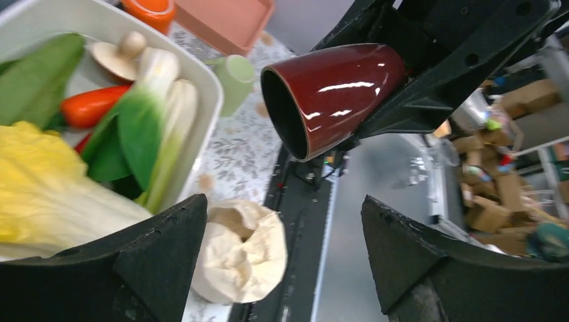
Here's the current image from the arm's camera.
1. Held up as a printed transparency and seen from its reverse side, which side of the pale green mug at (233, 70) would the orange mug at (147, 13) be on, left or right?
Right.
2. Should the camera pan right to bring the orange mug at (147, 13) to the centre of the shot?
No.
3. Would a line sliding down from the top of the photo reach the pale green mug at (233, 70) before the orange mug at (147, 13)?
No.
